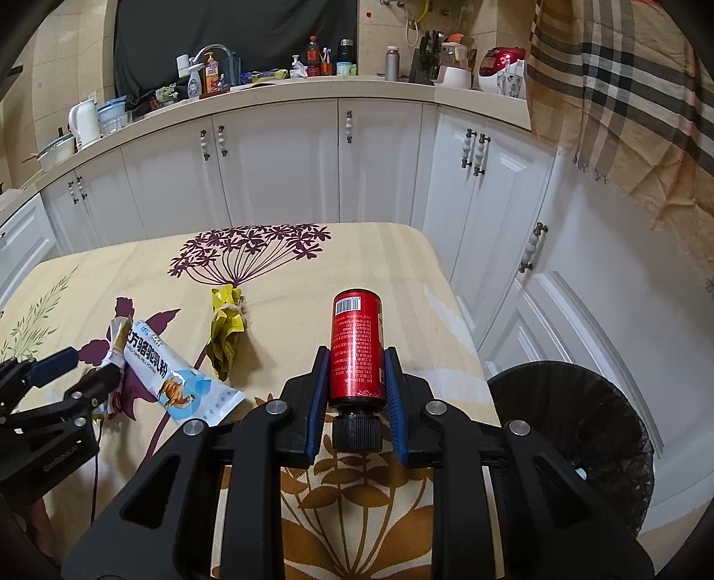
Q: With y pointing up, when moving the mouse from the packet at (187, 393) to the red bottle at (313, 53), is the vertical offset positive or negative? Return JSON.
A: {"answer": "positive"}
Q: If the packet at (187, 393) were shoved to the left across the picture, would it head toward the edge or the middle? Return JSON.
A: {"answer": "the edge"}
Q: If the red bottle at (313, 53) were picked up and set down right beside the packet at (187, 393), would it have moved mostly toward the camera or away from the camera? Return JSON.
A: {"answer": "toward the camera"}
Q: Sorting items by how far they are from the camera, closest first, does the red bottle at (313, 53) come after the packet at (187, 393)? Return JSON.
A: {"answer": "yes"}
